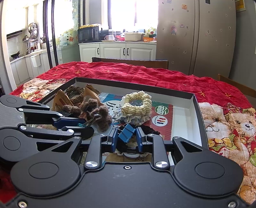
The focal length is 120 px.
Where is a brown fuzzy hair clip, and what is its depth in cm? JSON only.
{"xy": [96, 110], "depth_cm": 17.7}
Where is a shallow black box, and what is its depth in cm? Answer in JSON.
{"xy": [196, 102], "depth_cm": 21.1}
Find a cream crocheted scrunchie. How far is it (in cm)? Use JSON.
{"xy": [137, 102], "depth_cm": 22.4}
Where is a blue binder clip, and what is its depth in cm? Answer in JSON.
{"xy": [127, 132], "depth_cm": 13.8}
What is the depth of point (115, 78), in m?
0.399
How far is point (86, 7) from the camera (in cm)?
170.6
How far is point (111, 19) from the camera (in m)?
1.866
